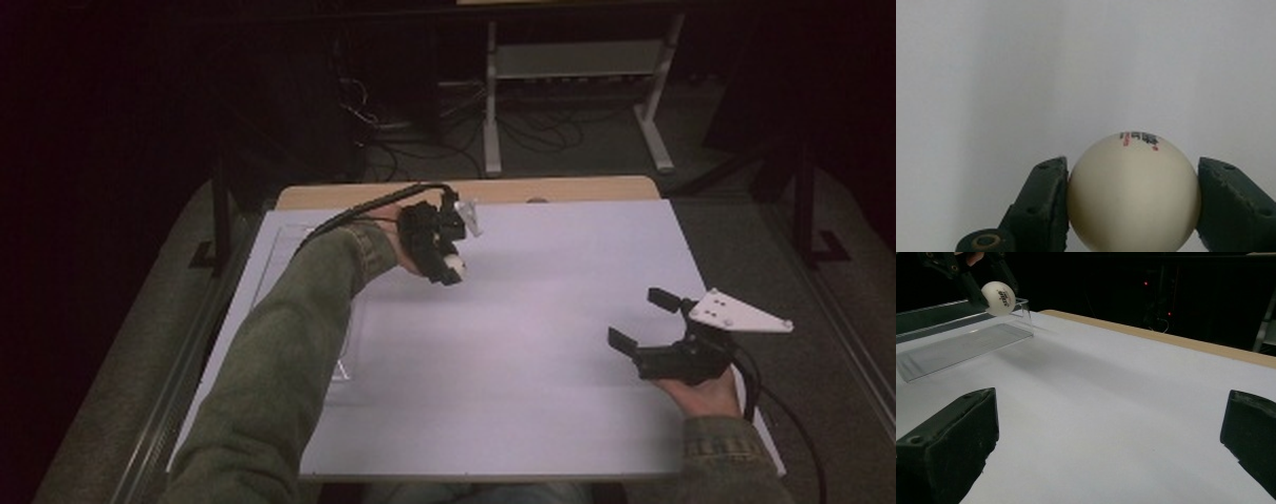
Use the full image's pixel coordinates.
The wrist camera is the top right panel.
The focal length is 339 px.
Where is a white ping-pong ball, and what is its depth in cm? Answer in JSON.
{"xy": [1133, 201], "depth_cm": 7.6}
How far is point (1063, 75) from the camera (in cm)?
24.0
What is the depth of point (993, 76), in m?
0.249
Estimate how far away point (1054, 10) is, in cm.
24.2
